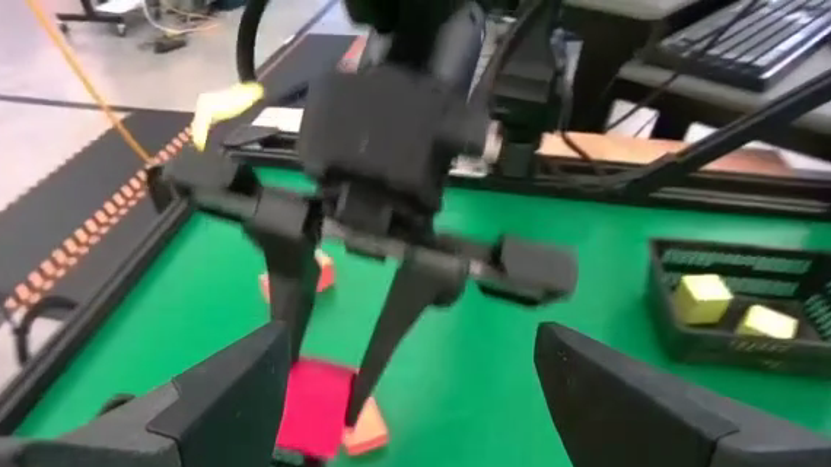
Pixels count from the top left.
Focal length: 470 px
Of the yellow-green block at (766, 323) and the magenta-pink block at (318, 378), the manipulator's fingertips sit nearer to the magenta-pink block.
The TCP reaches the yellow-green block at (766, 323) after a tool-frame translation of 11.9 inches to the right, 4.5 inches down and 9.5 inches forward.
